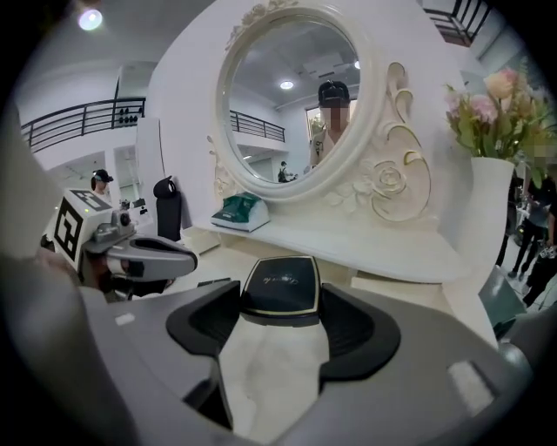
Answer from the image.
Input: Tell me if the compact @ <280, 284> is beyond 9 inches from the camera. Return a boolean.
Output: false
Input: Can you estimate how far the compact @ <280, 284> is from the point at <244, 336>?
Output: 5.8 inches
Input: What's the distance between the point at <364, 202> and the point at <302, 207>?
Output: 5.7 inches
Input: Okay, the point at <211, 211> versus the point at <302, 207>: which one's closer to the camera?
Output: the point at <302, 207>
